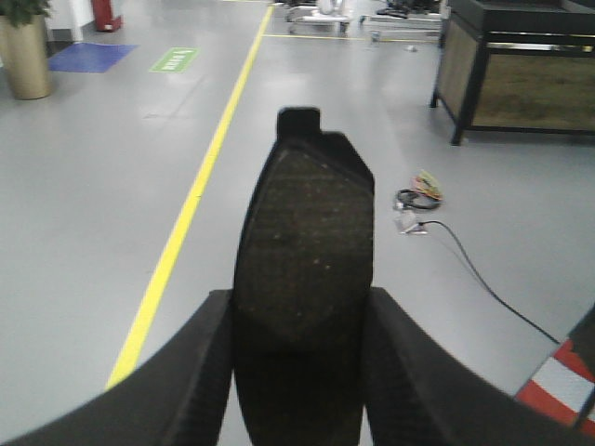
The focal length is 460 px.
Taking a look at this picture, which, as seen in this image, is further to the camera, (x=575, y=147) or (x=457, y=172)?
(x=575, y=147)

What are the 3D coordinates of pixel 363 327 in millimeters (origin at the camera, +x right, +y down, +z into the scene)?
(16, 29, 112)

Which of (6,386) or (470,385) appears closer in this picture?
(470,385)

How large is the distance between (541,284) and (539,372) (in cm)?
91.3

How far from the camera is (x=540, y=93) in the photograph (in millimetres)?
2495

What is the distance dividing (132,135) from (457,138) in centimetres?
186.4

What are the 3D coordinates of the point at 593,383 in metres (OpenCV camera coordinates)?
(0.488, 0.289, 0.762)

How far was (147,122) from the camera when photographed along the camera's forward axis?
2.79m

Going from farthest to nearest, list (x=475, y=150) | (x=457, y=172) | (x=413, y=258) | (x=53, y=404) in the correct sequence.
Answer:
(x=475, y=150), (x=457, y=172), (x=413, y=258), (x=53, y=404)

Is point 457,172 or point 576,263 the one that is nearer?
point 576,263

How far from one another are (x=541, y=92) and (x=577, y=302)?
133.1 cm

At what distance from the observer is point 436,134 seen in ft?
9.20

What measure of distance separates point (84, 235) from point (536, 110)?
237.4 centimetres

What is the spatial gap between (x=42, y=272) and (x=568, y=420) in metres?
1.60

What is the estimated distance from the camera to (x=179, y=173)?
7.524 ft

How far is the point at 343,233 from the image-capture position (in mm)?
112

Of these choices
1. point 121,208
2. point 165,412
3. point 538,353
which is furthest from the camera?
point 121,208

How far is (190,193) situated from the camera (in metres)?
2.13

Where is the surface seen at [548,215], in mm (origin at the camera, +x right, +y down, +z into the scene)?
(1132, 31, 2087)

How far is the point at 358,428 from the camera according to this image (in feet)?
0.41

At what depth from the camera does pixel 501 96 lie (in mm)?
2518

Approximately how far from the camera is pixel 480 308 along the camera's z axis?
158.5cm

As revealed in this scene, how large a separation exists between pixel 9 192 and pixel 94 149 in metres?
0.51
